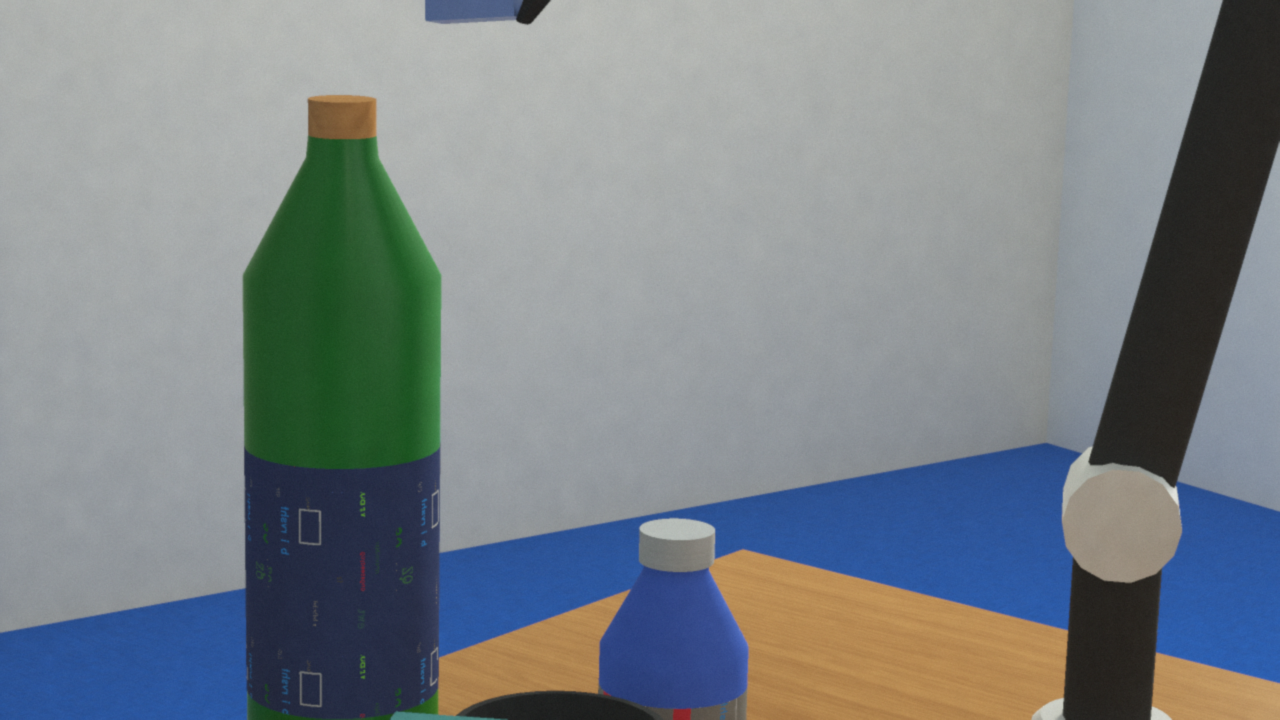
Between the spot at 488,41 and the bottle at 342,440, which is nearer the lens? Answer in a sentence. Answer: Of the bottle at 342,440 and the spot at 488,41, the shallower in depth is the bottle at 342,440.
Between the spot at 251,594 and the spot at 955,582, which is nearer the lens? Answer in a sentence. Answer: Of the spot at 955,582 and the spot at 251,594, the shallower in depth is the spot at 251,594.
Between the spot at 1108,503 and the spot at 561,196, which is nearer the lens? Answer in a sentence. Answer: Of the spot at 561,196 and the spot at 1108,503, the shallower in depth is the spot at 1108,503.
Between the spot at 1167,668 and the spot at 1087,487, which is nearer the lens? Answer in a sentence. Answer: Of the spot at 1087,487 and the spot at 1167,668, the shallower in depth is the spot at 1087,487.
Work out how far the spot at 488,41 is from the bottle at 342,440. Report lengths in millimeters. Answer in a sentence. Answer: The vector from the spot at 488,41 to the bottle at 342,440 has a length of 3383 mm.
